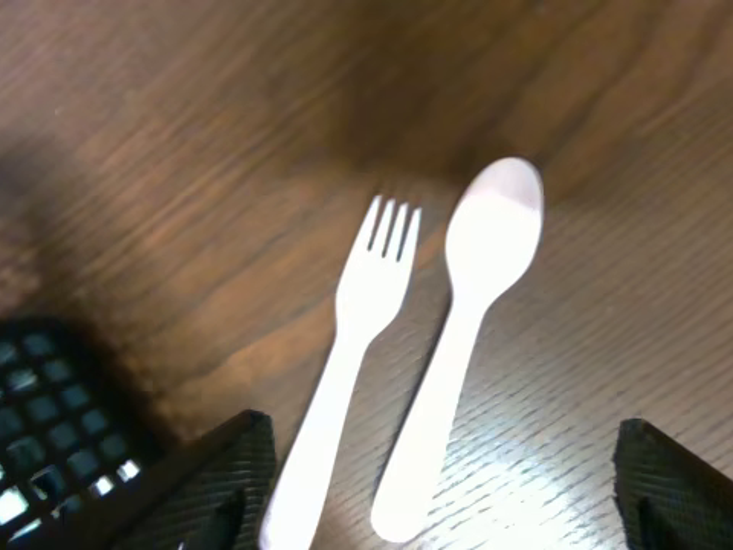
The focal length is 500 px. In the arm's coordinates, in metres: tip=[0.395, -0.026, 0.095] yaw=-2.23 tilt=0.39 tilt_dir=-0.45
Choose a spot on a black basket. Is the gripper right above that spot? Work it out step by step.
Black basket: pixel (57, 443)
Where the gripper would land: (464, 349)
Gap right in the image ≈ -0.138 m
Gap up in the image ≈ -0.028 m
Image right, in the arm's axes = (cos(yaw), sin(yaw)) = (cos(-2.23), sin(-2.23)) = (-0.612, -0.790)
Image up, in the arm's axes = (-sin(yaw), cos(yaw)) = (0.790, -0.612)
Move = gap right × image right + gap up × image up = -0.138 × (-0.612, -0.790) + (-0.028) × (0.790, -0.612) = (0.062, 0.126) m
Target = tip + move = (0.395, -0.026) + (0.062, 0.126) = (0.457, 0.100) m
Length of the move = √(0.062² + 0.126²) = 0.140 m
Lined up (within 0.02 m)? 0.140 ≥ 0.02, so no
